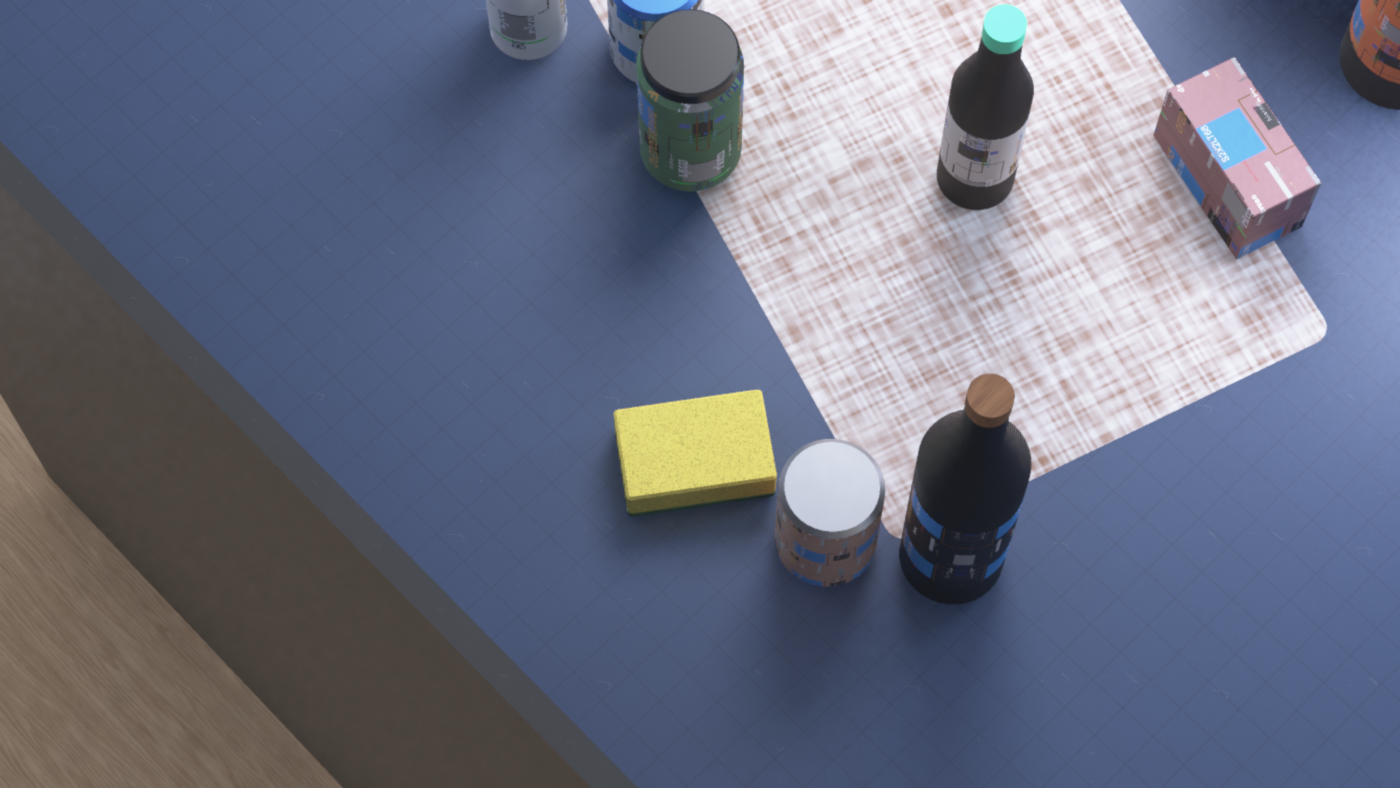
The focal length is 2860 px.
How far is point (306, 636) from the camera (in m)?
2.286
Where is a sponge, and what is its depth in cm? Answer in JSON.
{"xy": [695, 453], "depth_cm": 205.8}
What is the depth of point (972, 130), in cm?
206.2
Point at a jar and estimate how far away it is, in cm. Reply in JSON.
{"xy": [690, 100], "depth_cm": 204.6}
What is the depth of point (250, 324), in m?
2.137
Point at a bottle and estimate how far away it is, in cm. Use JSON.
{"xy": [965, 496], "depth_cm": 187.0}
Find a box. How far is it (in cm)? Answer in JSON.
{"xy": [1236, 158], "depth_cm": 210.7}
